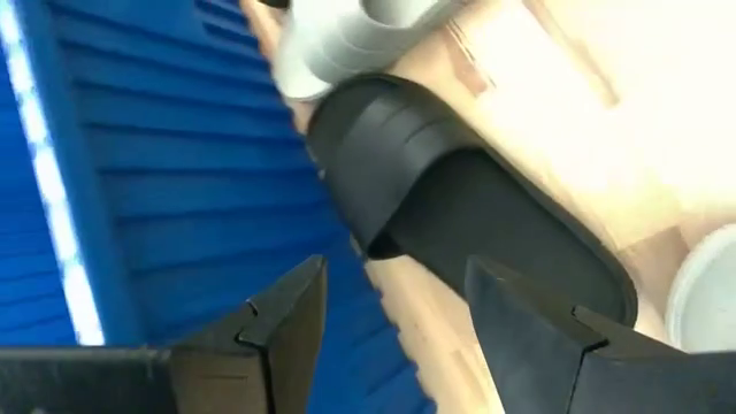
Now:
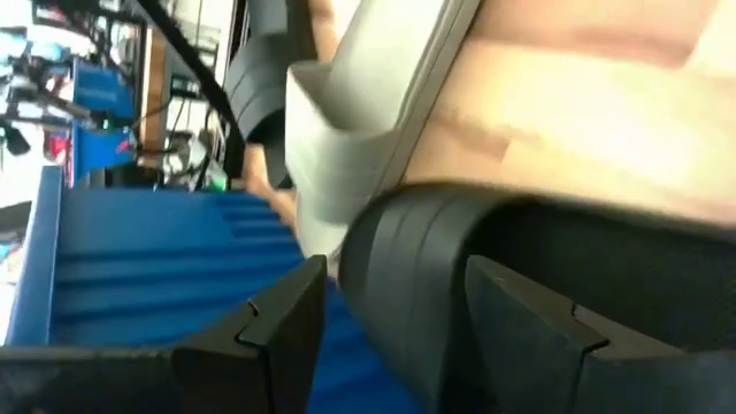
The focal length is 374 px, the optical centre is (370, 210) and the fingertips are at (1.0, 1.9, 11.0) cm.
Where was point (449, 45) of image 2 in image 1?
out of view
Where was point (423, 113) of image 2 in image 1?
[437, 22]
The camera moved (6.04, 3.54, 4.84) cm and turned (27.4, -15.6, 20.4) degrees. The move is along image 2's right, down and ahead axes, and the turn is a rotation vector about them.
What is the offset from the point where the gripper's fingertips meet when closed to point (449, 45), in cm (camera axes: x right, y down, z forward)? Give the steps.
Same point in image 1: out of view, so can't triangulate
Depth ≈ 20.0 cm
Right of the camera = (x − centre x) × depth / focal length = (449 − 370) × 20.0 / 374 = 4.2 cm
Down from the camera = (y − centre y) × depth / focal length = (45 − 210) × 20.0 / 374 = -8.8 cm
Offset = (right, down, depth) − fingertips = (4.2, -8.8, 20.0) − (1.0, 1.9, 11.0) = (3.2, -10.7, 9.0) cm
Between the fingers? no
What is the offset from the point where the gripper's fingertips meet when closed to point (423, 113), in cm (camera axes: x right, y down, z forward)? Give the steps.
Same point in image 1: (437, 22)
Lens distortion: small
With the camera's turn undone = (437, 22) rotated by (-27.4, 15.6, -20.4) degrees = (497, 179)
Disparity in x = 497 − 423 = 74 px
Pixels from centre = 497 − 370 = 127 px
Depth = (focal length × move right − pixels from centre × move ahead) / disparity = (374 × 6.04 − 127 × 4.84) / 74 = (2258.96 − 614.68) / 74 = 1644.28 / 74 = 22.2 cm
Right of the camera = (x − centre x) × depth / focal length = (423 − 370) × 22.2 / 374 = 3.1 cm
Down from the camera = (y − centre y) × depth / focal length = (113 − 210) × 22.2 / 374 = -5.8 cm
Offset = (right, down, depth) − fingertips = (3.1, -5.8, 22.2) − (1.0, 1.9, 11.0) = (2.1, -7.7, 11.2) cm
Between the fingers? no
